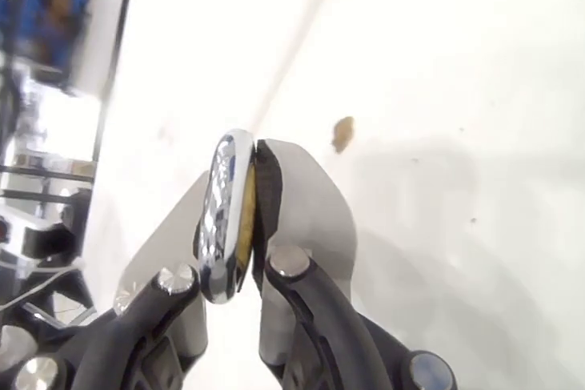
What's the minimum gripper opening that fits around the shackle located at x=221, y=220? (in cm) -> My estimate is 1.3 cm.
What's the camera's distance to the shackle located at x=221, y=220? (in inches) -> It's about 3.6 in away.
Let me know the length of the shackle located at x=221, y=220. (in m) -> About 0.044 m.
